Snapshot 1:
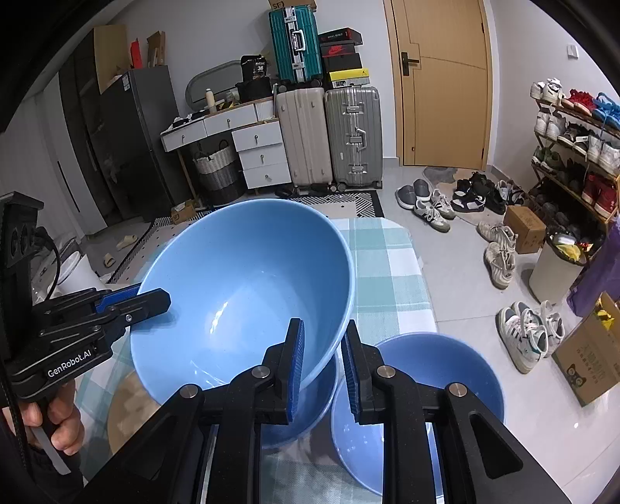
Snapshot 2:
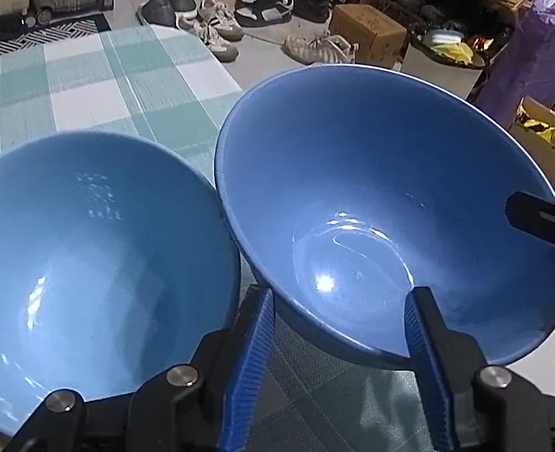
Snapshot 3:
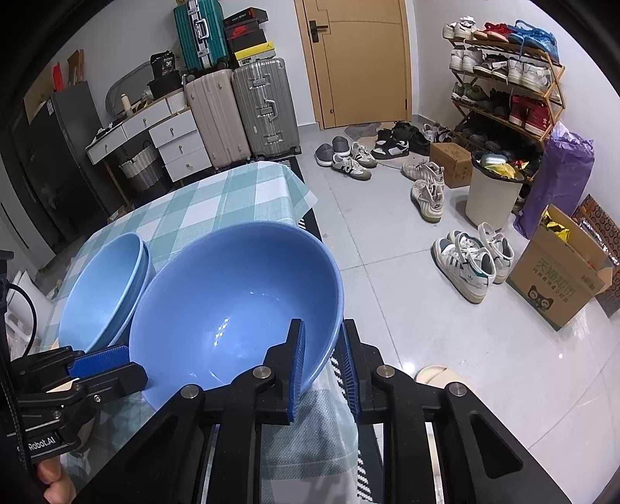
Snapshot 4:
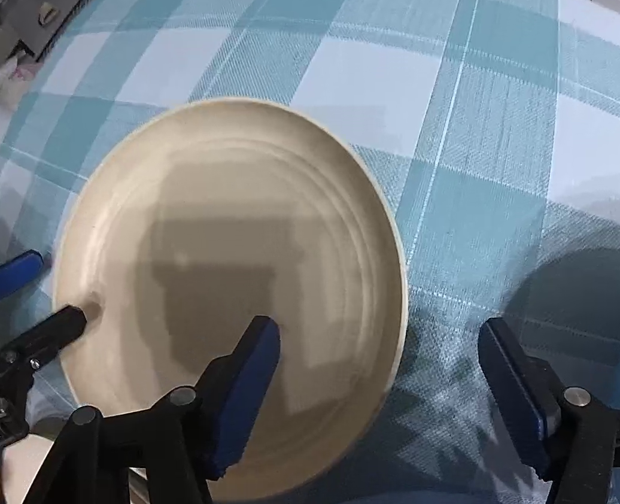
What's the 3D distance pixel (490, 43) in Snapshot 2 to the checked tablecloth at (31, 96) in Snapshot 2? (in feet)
5.2
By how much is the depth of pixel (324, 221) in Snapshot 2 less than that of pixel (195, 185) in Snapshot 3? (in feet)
1.0
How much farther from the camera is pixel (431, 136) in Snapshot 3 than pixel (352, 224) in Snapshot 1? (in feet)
3.1
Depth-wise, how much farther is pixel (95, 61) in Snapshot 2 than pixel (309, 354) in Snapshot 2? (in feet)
0.7
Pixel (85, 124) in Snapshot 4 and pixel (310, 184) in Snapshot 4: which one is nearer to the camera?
pixel (310, 184) in Snapshot 4
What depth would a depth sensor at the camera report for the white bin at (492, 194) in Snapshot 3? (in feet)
2.7
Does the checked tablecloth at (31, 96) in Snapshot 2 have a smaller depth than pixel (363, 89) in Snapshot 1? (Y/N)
Y
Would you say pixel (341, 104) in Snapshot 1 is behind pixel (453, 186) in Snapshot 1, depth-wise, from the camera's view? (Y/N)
N
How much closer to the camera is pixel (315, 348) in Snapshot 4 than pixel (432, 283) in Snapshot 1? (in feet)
2.9
